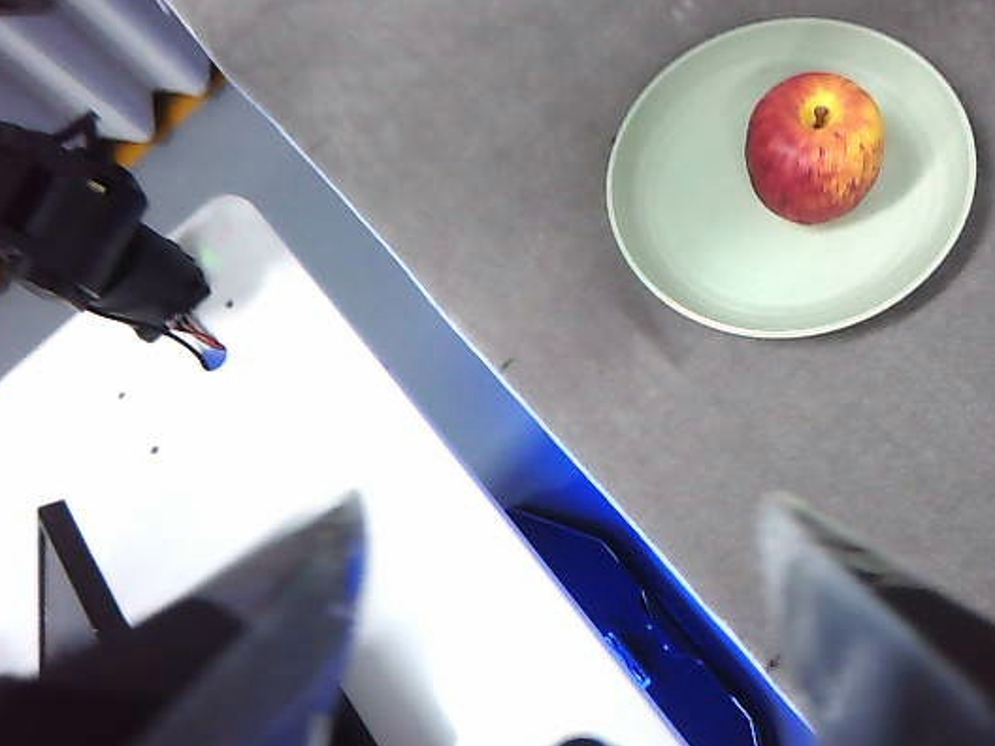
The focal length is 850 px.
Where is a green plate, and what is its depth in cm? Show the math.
Location: (749, 272)
Endpoints: (607, 178), (975, 178)
Size in pixels = 975 - 607 = 368 px
True size ≈ 19.9 cm
Depth = focal length · true size / size in pixels = 850 · 19.9 / 368 = 46.0 cm
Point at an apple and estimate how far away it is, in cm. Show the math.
Location: (815, 130)
Endpoints: (808, 223), (820, 71)
Size in pixels = √((820 - 808)² + (223 - 71)²) = 152 px
True size ≈ 7.8 cm
Depth = focal length · true size / size in pixels = 850 · 7.8 / 152 = 43.6 cm
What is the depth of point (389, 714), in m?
0.450
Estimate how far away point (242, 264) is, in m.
0.572
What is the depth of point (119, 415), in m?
0.552
